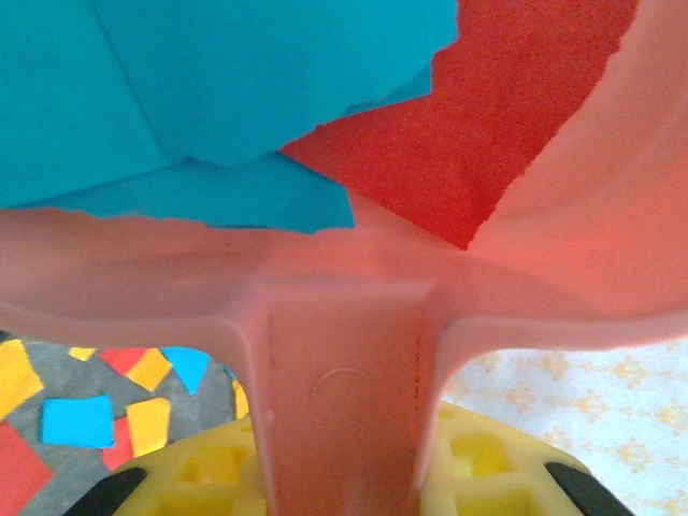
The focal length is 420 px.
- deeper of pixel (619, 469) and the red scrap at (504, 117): Pixel (619, 469)
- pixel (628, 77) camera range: 7.1 centimeters
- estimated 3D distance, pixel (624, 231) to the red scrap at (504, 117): 2.8 centimeters
